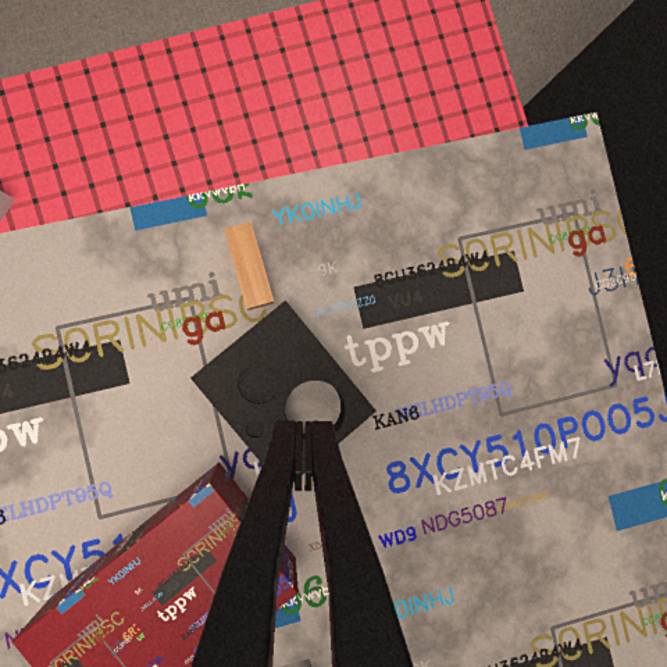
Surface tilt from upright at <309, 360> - 90°
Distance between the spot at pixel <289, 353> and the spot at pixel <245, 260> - 7.2 centimetres
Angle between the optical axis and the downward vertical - 9°
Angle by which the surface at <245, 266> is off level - 0°
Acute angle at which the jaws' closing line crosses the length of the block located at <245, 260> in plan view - 73°
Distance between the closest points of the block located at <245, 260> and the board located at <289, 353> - 0.5 centimetres
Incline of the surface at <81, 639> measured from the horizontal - 0°
